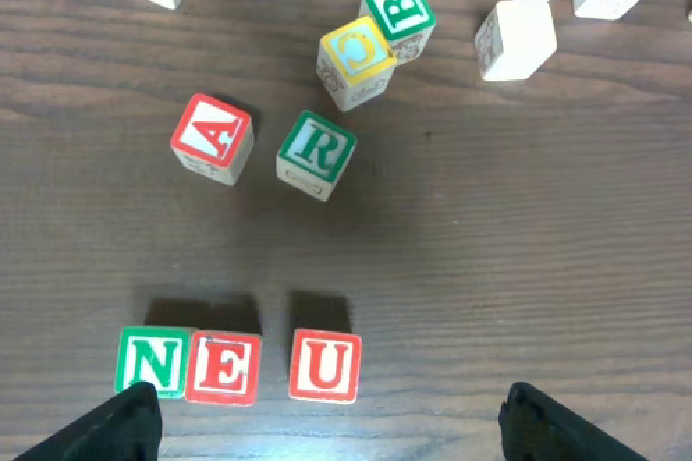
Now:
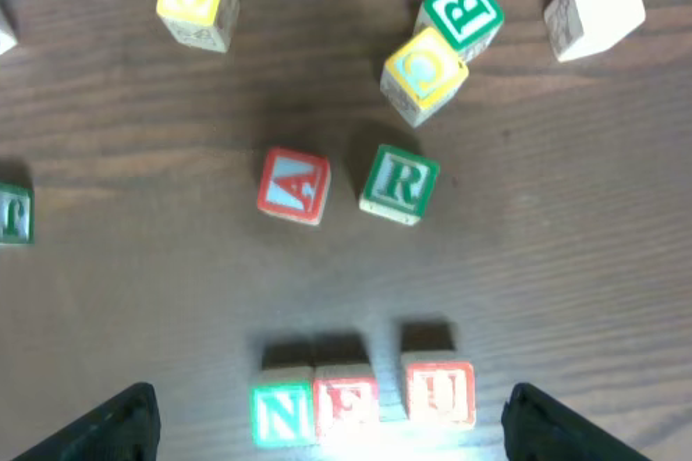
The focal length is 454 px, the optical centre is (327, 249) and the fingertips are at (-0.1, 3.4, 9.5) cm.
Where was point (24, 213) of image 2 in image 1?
out of view
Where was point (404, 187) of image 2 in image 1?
[320, 153]
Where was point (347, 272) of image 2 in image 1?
[252, 236]
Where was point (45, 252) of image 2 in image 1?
out of view
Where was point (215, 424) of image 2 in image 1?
[82, 376]
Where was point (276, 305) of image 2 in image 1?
[173, 258]
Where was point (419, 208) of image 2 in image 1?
[332, 175]
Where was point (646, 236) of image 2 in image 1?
[546, 250]
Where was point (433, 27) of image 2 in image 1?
[370, 16]
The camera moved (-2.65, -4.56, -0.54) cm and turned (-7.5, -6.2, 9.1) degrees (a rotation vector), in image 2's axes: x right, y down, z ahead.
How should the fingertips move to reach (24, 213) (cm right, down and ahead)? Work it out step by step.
Same point in image 1: out of view, so can't triangulate
Depth by eye ≈ 24.0 cm
Right of the camera ≈ -16.2 cm
Down from the camera ≈ -1.9 cm
Offset = (right, down, depth) − fingertips = (-16.2, -1.9, 24.0) − (-0.1, 3.4, 9.5) = (-16.1, -5.3, 14.5) cm
Between the fingers? no
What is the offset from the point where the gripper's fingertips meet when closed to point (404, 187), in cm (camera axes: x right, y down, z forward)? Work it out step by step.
Same point in image 1: (320, 153)
Lens distortion: small
With the camera's turn undone = (320, 153) rotated by (7.5, 6.2, -9.1) degrees = (349, 87)
Parallax in y = 87 − 187 = -100 px
Pixels from centre = 87 − 249 = -162 px
Depth = (focal length × move down − pixels from centre × move ahead) / parallax = (454 × (-4.56) − (-162) × (-0.54)) / (-100) = (-2070.24 − 87.48) / (-100) = -2157.72 / (-100) = 21.6 cm
Right of the camera = (x − centre x) × depth / focal length = (404 − 327) × 21.6 / 454 = 3.7 cm
Down from the camera = (y − centre y) × depth / focal length = (187 − 249) × 21.6 / 454 = -2.9 cm
Offset = (right, down, depth) − fingertips = (3.7, -2.9, 21.6) − (-0.1, 3.4, 9.5) = (3.8, -6.3, 12.1) cm
Between the fingers? no
